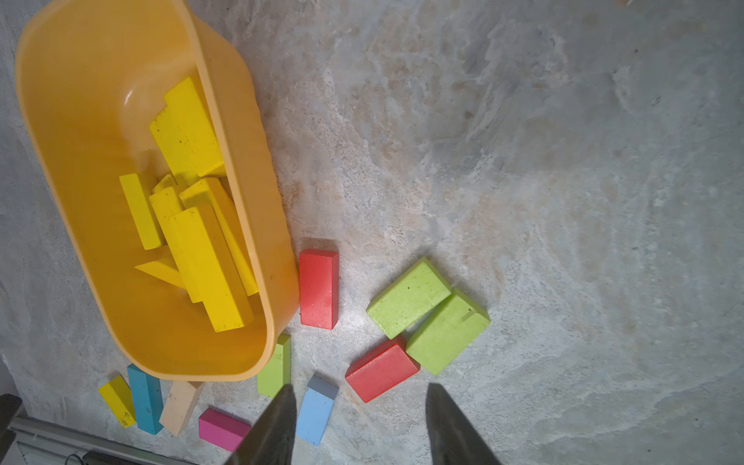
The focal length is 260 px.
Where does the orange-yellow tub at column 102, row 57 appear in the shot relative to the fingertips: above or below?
above
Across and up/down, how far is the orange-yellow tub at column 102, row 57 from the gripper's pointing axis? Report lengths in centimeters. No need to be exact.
left: 20 centimeters, up: 12 centimeters
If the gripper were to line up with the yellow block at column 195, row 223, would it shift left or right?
left
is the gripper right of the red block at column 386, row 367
no
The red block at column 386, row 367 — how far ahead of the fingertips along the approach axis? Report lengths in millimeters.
86 millimeters
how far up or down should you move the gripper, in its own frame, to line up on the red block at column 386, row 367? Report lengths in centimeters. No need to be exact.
down: 9 centimeters
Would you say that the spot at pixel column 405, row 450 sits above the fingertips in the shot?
no
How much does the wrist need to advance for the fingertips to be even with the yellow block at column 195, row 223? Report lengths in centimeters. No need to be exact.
11 centimeters
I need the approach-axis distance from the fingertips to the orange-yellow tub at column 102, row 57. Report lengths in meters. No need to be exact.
0.17 meters
